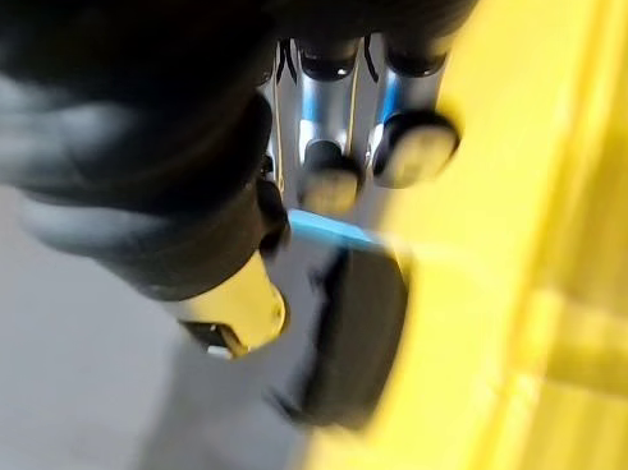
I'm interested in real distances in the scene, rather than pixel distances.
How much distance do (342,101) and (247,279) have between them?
6.6 cm

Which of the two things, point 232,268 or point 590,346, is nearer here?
point 232,268

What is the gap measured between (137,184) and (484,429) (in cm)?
18.4

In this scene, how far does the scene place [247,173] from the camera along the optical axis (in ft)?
0.245

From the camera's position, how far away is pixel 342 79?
12.2cm

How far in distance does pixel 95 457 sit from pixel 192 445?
16.5 centimetres

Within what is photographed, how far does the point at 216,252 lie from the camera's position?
0.086 m

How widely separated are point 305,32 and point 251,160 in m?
0.026

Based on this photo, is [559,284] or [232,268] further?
[559,284]

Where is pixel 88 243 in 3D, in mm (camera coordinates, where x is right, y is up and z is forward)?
(-42, -1, 70)

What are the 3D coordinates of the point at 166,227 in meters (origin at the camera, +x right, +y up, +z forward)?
(-0.028, 0.001, 0.071)

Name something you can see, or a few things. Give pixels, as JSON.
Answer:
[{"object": "housing", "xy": [353, 332]}]

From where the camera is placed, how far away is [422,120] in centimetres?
10.9

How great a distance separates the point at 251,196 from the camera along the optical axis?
0.084 metres

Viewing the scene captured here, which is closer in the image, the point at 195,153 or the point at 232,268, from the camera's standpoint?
the point at 195,153

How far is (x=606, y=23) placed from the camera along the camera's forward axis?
0.192 metres

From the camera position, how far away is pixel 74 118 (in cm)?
5.2

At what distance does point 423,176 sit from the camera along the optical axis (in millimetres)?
119
